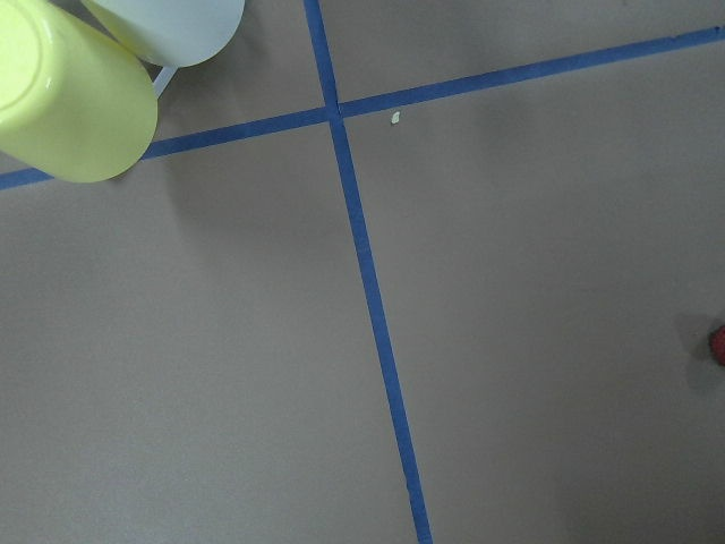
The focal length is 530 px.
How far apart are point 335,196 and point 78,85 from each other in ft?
0.57

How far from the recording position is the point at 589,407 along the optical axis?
0.36 m

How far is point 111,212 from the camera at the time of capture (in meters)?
0.34

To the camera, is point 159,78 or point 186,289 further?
point 186,289

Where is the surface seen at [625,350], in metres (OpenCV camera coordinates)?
(0.180, 0.052, 0.360)

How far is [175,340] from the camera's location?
13.75 inches

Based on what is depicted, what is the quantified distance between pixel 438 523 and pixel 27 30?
35.6 centimetres

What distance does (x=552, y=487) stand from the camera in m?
0.36

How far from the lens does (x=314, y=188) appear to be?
0.35 metres

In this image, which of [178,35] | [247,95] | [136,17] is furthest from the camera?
[247,95]

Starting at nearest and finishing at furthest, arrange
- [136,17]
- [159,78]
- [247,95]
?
[136,17], [159,78], [247,95]

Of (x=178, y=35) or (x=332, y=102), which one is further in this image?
(x=332, y=102)

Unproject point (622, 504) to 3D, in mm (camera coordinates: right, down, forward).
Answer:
(181, 160, 367)

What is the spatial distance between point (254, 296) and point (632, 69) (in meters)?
0.29

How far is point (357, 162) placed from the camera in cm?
34.7

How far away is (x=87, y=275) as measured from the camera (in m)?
0.34

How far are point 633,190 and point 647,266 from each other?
5.2cm

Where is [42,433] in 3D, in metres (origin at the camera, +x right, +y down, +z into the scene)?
(-0.213, 0.105, 0.350)

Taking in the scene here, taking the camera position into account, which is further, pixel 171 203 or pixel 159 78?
pixel 171 203

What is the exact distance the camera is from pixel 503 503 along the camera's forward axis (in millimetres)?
364

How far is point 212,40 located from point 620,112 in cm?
26.3

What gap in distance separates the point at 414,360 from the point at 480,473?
0.298 feet

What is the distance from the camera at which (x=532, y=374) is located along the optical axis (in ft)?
1.18
